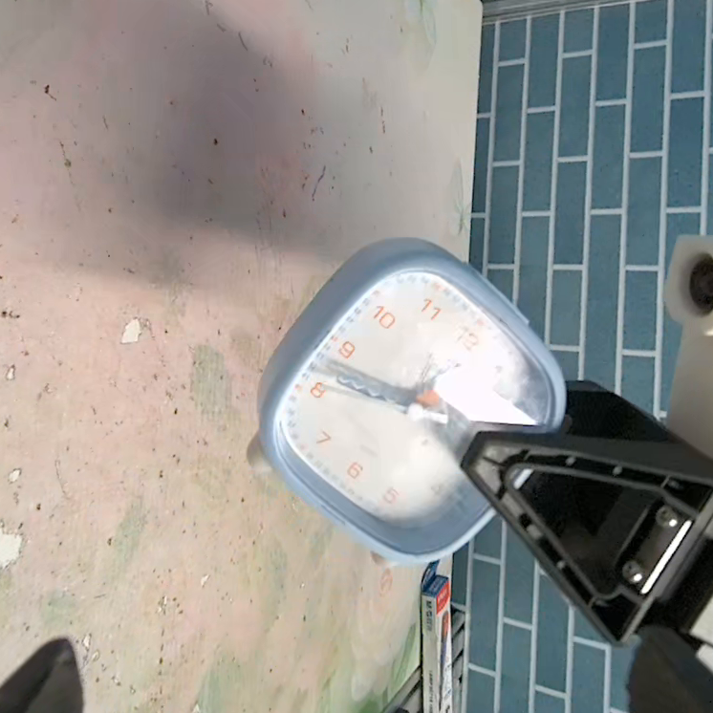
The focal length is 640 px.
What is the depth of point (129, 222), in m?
0.28
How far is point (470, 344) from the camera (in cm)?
21.6
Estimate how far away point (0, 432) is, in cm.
23.1
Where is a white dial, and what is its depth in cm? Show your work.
Position in the image: (356, 420)
Opposite edges: (327, 481), (490, 318)
Size in pixels = sqrt((490 - 327)^2 + (481 - 318)^2) = 231 px
Real size ≈ 7.7 cm
Distance = focal length * real size / size in pixels = 640 * 7.7 / 231 = 21.3 cm
